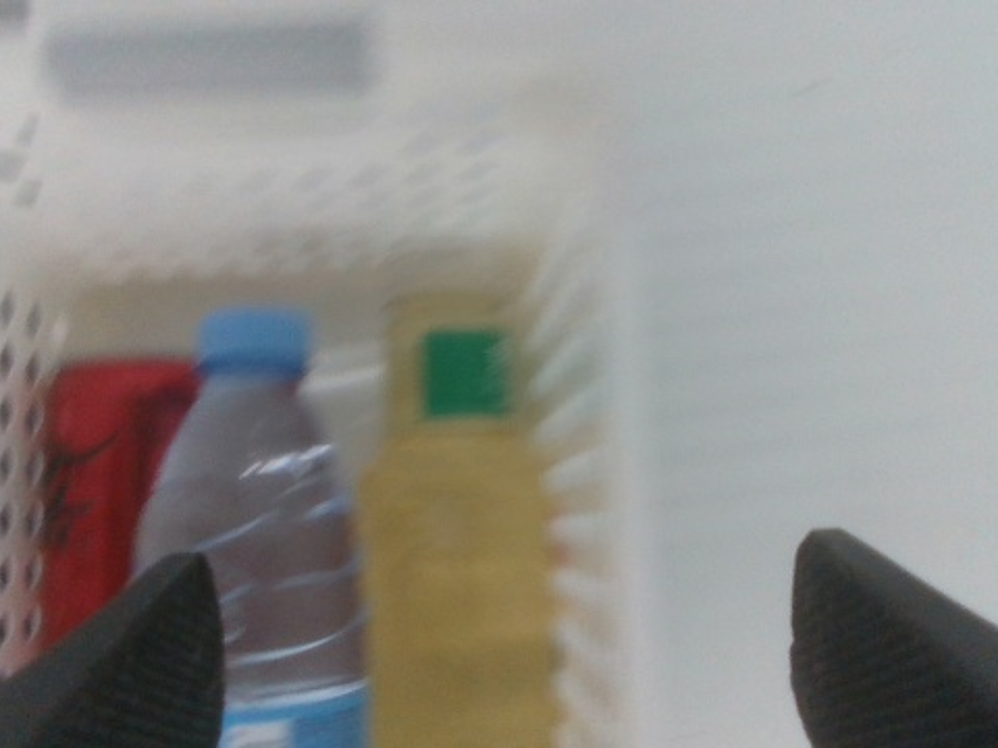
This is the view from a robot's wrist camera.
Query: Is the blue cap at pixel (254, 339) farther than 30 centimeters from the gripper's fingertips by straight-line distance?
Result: No
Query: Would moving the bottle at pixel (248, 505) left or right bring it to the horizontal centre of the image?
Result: Right
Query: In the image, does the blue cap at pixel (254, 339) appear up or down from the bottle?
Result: Up
